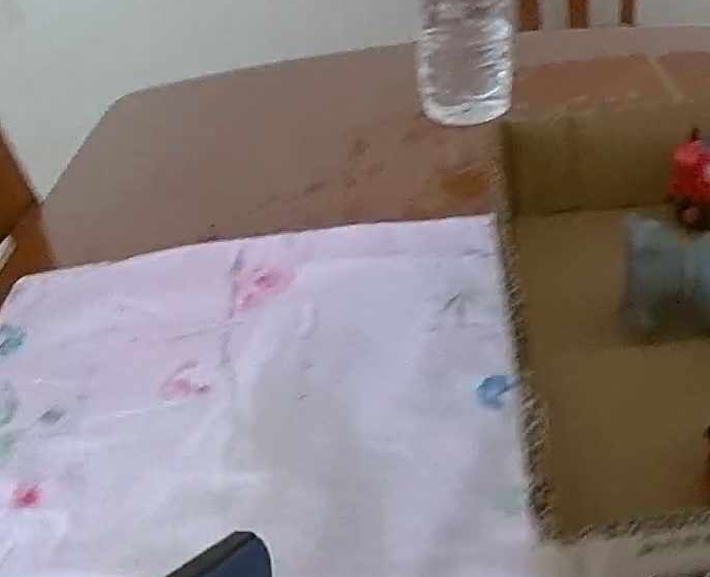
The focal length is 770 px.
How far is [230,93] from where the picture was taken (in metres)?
0.640

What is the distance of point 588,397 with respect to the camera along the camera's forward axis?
0.287 metres

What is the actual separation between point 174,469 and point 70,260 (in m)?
0.217

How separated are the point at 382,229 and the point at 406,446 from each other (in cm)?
15.1

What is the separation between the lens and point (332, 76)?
2.054ft

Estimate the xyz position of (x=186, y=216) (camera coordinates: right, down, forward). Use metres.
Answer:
(-0.110, -0.047, 0.490)

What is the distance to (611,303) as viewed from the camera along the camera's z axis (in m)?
0.331

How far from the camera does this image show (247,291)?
1.329 feet

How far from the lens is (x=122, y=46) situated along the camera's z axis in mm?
1313

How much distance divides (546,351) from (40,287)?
314mm

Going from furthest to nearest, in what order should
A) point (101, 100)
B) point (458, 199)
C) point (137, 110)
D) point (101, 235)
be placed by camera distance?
point (101, 100), point (137, 110), point (101, 235), point (458, 199)

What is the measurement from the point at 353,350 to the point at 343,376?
0.016m

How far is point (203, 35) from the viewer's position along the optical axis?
4.257ft

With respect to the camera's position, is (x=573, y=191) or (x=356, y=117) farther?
(x=356, y=117)

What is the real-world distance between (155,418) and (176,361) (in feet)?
0.126

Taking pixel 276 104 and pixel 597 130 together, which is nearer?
pixel 597 130

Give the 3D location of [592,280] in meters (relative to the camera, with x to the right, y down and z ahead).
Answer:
(0.110, -0.004, 0.346)

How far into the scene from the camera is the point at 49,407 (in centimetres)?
36.6

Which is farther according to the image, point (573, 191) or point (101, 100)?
point (101, 100)

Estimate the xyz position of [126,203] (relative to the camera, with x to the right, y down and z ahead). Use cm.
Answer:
(-16.3, -6.1, 52.4)

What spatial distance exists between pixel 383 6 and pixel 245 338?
1.016 meters

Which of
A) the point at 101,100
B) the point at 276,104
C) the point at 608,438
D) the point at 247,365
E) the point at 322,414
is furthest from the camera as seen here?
the point at 101,100

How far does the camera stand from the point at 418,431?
31.1cm
